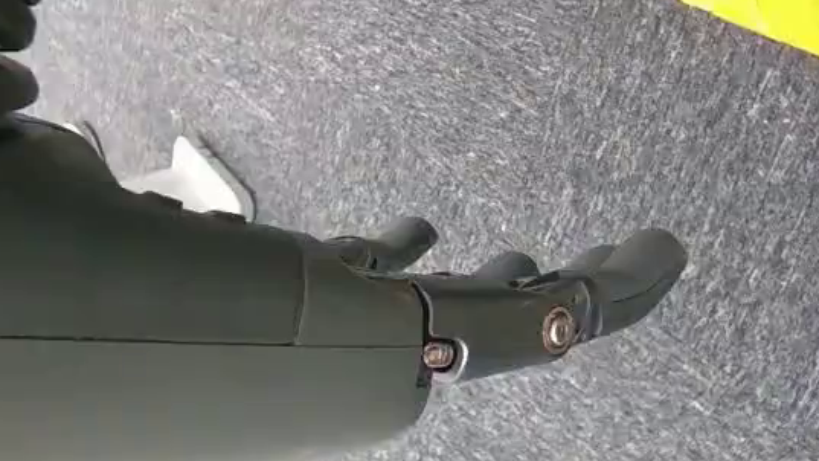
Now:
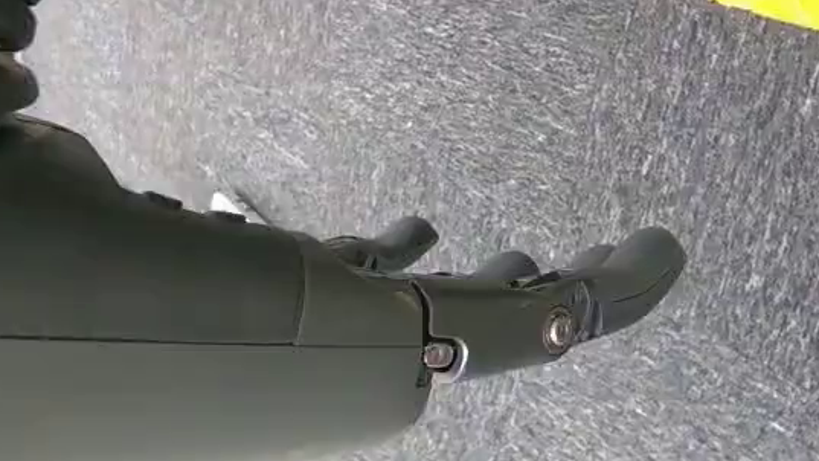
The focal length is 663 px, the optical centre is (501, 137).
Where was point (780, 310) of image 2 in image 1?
[710, 299]
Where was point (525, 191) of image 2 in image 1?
[483, 164]
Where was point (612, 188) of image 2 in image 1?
[566, 169]
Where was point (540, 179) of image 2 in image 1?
[499, 154]
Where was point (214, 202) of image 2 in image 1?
[178, 148]
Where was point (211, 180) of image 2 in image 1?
[176, 124]
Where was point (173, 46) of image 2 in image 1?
out of view
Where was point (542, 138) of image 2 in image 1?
[504, 114]
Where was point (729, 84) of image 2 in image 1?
[685, 81]
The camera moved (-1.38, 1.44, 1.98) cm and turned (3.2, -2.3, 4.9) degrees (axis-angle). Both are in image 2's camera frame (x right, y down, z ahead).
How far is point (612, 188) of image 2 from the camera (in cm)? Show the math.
Match in image 1: (566, 169)
Lens distortion: small
With the camera's turn undone = (566, 169) rotated by (-3.2, 2.3, -4.9) degrees = (597, 200)
Disparity in x = 597 − 612 = -15 px
Pixels from centre = 597 − 501 = 96 px
Depth = (focal length × move right − pixels from centre × move ahead) / disparity = (663 × (-1.38) − 96 × 1.98) / (-15) = (-914.94 − 190.08) / (-15) = -1105.02 / (-15) = 73.7 cm
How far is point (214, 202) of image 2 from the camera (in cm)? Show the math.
Match in image 1: (178, 148)
Lens distortion: small
With the camera's turn undone = (178, 148) rotated by (-3.2, 2.3, -4.9) degrees = (213, 211)
Disparity in y = 211 − 202 = 9 px, too small to triangulate
Estimated depth ≈ 140.0 cm
